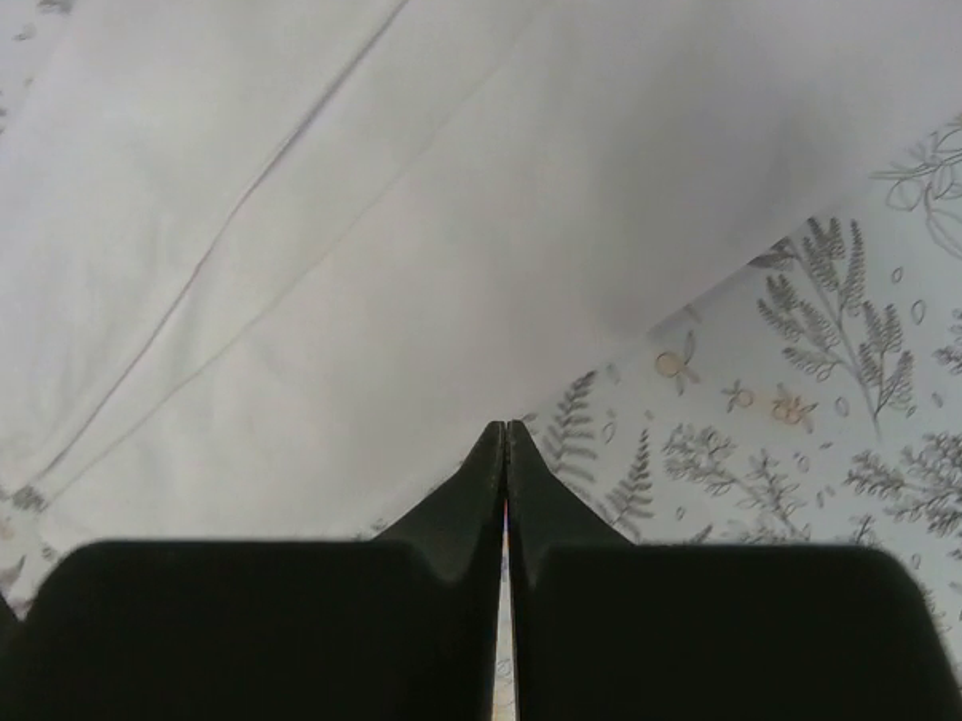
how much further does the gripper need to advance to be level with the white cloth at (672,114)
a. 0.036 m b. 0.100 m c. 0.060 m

b

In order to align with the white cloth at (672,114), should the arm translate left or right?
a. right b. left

a

